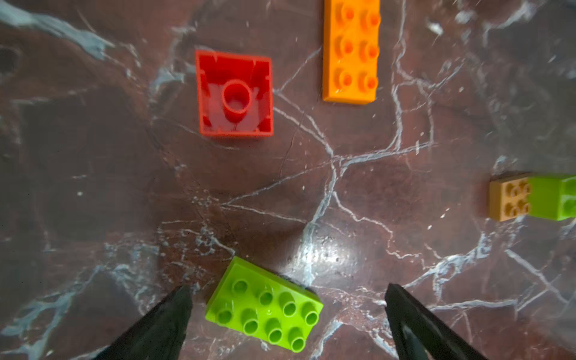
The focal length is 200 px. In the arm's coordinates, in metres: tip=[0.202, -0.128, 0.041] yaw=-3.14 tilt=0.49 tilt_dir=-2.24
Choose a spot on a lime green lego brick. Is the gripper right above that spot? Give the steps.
Lime green lego brick: at (265, 307)
Spot straight below the gripper: (271, 262)
Gap right in the image ≈ -0.007 m
Gap up in the image ≈ -0.017 m
Image right, in the arm's axes = (cos(yaw), sin(yaw)) = (cos(-3.14), sin(-3.14)) = (-1.000, -0.002)
Image up, in the arm's axes = (-sin(yaw), cos(yaw)) = (0.002, -1.000)
Move = gap right × image right + gap up × image up = -0.007 × (-1.000, -0.002) + (-0.017) × (0.002, -1.000) = (0.007, 0.017) m
Target = tip + move = (0.202, -0.128) + (0.007, 0.017) = (0.209, -0.111) m
Distance to move = √(0.007² + 0.017²) = 0.018 m
Lined up (within 0.02 m)? 0.018 < 0.02, so yes
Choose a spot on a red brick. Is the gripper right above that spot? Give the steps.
Red brick: at (235, 93)
Spot straight below the gripper: (271, 262)
Gap right in the image ≈ -0.021 m
Gap up in the image ≈ 0.088 m
Image right, in the arm's axes = (cos(yaw), sin(yaw)) = (cos(-3.14), sin(-3.14)) = (-1.000, -0.002)
Image up, in the arm's axes = (-sin(yaw), cos(yaw)) = (0.002, -1.000)
Move = gap right × image right + gap up × image up = -0.021 × (-1.000, -0.002) + 0.088 × (0.002, -1.000) = (0.021, -0.088) m
Target = tip + move = (0.202, -0.128) + (0.021, -0.088) = (0.223, -0.216) m
Distance to move = √(0.021² + (-0.088)²) = 0.090 m
Lined up (within 0.02 m)? 0.090 ≥ 0.02, so no
